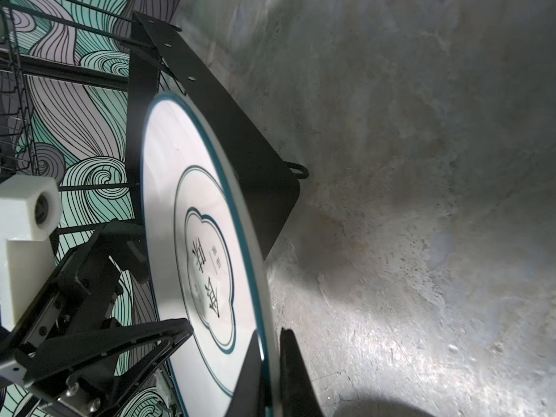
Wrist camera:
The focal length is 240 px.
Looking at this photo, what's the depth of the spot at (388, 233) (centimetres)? approx. 16 centimetres
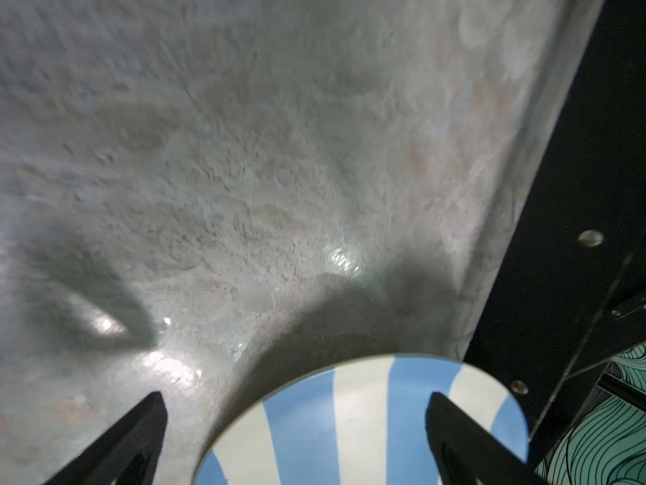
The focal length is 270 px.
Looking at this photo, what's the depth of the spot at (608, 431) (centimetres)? approx. 73 centimetres
